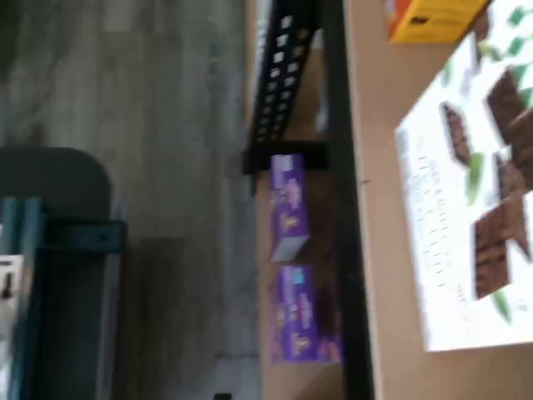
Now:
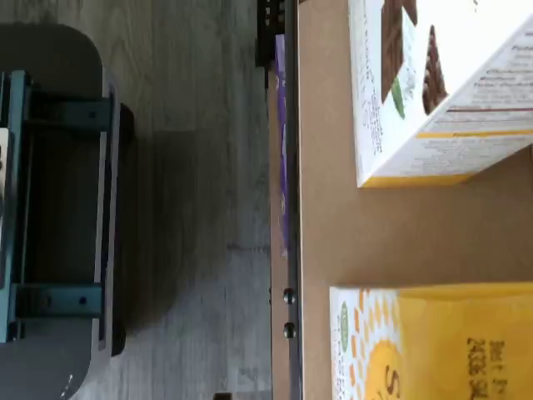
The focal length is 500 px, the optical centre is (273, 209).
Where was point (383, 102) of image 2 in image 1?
[479, 298]
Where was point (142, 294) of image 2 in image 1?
out of view
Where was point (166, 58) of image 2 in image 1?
[155, 168]
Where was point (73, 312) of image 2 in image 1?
out of view
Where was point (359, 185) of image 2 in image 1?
[428, 350]
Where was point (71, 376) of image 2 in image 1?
out of view
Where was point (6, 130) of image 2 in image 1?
[20, 257]
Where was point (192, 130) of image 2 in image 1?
[180, 236]
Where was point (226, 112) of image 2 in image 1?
[214, 218]
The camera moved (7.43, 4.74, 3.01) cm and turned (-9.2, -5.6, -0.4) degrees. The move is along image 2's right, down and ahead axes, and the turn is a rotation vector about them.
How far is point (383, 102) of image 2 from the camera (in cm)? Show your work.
In image 1: (479, 298)
Lens distortion: small
Corrected for the turn = (479, 298) rotated by (9.2, 5.6, 0.4) degrees = (535, 221)
Shift in x = 535 - 383 = 152 px
Pixels from centre = 535 - 273 = 262 px
Depth = (focal length × move right - pixels from centre × move ahead) / shift = (500 × 7.43 - 262 × 3.01) / 152 = (3715 - 788.62) / 152 = 2926.38 / 152 = 19.3 cm
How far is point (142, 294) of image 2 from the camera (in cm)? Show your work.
In image 1: out of view, so can't triangulate
Depth ≈ 96.7 cm
